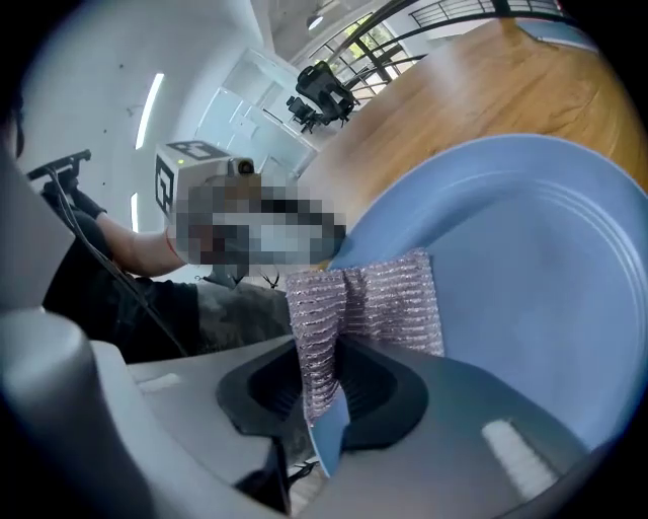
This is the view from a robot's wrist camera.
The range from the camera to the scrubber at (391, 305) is 104 millimeters.
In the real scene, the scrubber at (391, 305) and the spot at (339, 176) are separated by 212 millimeters, point to point.
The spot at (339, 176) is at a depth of 232 millimeters.
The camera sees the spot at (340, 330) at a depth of 100 millimeters.
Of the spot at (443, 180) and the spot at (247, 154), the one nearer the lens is the spot at (443, 180).
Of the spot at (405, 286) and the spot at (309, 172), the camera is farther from the spot at (309, 172).
